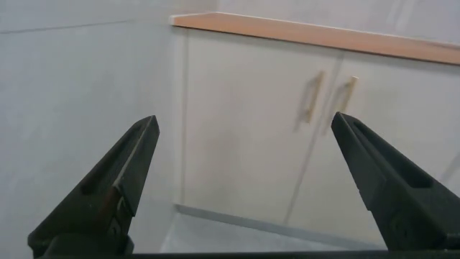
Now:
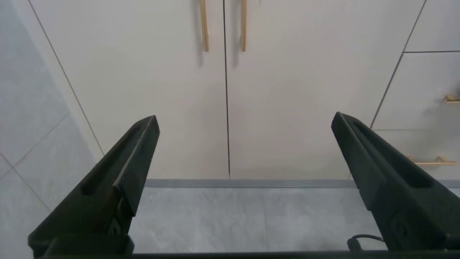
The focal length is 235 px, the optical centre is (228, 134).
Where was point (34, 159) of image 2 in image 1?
[151, 182]
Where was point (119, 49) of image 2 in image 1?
[237, 107]
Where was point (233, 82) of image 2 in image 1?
[317, 147]
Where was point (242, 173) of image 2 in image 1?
[297, 221]
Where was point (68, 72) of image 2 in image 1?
[188, 116]
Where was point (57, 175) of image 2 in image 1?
[156, 198]
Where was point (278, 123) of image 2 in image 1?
[343, 185]
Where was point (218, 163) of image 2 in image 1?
[279, 209]
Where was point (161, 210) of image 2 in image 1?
[216, 243]
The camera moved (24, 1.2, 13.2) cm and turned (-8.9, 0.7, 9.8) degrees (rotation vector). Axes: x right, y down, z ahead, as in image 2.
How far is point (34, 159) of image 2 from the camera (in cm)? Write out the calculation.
Same point in image 1: (151, 182)
Lens distortion: small
Corrected for the turn = (151, 182) rotated by (8.9, -0.7, -9.8) degrees = (156, 157)
Disparity in x = 156 - 34 = 122 px
Pixels from centre = 156 - 228 = -72 px
Depth = (focal length * move right - pixels from centre * move ahead) / disparity = (235 * 24 - (-72) * 13.2) / 122 = (5640 - (-950.4)) / 122 = 6590.4 / 122 = 54.0 cm
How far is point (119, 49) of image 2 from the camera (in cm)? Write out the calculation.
Same point in image 1: (237, 107)
Lens distortion: small
Corrected for the turn = (237, 107) rotated by (8.9, -0.7, -9.8) degrees = (226, 68)
Disparity in x = 226 - 119 = 107 px
Pixels from centre = 226 - 228 = -2 px
Depth = (focal length * move right - pixels from centre * move ahead) / disparity = (235 * 24 - (-2) * 13.2) / 107 = (5640 - (-26.4)) / 107 = 5666.4 / 107 = 53.0 cm
